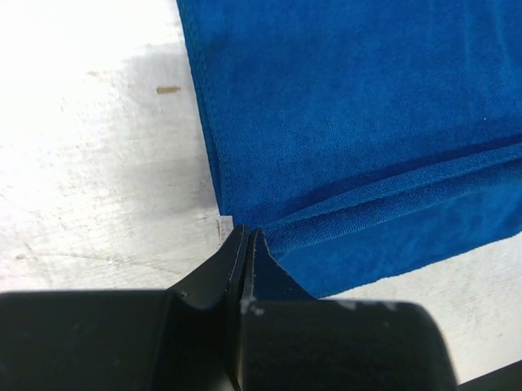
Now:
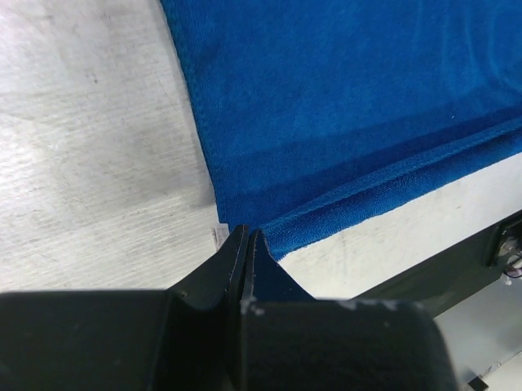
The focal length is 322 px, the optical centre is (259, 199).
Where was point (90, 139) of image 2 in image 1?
hidden
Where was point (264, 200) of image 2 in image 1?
moved
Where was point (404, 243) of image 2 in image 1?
hidden
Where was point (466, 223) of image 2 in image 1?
[510, 350]
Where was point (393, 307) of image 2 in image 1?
on the gripper
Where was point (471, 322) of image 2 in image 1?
out of view
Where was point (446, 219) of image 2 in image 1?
[487, 345]
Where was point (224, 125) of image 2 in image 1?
moved
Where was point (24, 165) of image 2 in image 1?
hidden
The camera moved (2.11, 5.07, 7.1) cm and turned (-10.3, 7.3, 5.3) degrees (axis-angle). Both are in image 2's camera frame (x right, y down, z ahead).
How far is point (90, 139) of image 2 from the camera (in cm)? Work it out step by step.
Match in image 1: hidden, so can't triangulate
Estimated depth: about 14.8 cm
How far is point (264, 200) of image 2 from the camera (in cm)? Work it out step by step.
Match in image 1: it moved, so can't triangulate
Estimated depth: about 19.8 cm
